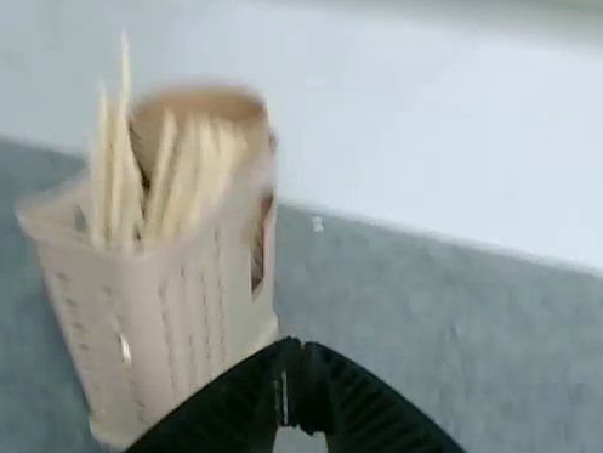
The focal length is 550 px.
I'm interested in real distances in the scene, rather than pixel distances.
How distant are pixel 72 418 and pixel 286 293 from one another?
0.584ft

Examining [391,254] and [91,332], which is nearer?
[91,332]

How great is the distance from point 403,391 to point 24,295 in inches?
11.69

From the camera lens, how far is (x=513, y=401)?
36.1 centimetres

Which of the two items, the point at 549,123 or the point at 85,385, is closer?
the point at 85,385

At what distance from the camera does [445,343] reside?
40.6 centimetres

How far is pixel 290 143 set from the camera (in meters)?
0.54

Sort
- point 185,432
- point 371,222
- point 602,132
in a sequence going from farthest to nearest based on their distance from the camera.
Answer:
point 371,222 > point 602,132 > point 185,432

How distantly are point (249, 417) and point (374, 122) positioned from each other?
0.43 metres

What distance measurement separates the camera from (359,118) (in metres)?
0.50

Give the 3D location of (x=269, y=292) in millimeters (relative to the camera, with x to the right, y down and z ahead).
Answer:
(-22, 46, 388)

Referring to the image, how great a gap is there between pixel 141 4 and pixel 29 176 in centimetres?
21.0

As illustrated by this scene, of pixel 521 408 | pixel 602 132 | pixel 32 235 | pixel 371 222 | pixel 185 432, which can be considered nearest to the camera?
pixel 185 432

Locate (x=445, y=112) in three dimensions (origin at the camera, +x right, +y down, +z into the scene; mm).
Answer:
(125, -99, 470)

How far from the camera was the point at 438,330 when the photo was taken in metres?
0.42

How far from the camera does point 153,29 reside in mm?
532

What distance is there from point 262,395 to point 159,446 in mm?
21

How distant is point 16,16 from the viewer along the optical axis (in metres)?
0.58

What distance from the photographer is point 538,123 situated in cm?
44.8

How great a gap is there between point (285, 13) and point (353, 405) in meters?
0.43

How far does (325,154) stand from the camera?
0.53m

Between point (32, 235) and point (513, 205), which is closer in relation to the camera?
point (32, 235)

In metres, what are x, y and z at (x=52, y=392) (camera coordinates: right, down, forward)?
(-0.158, 0.106, 0.358)
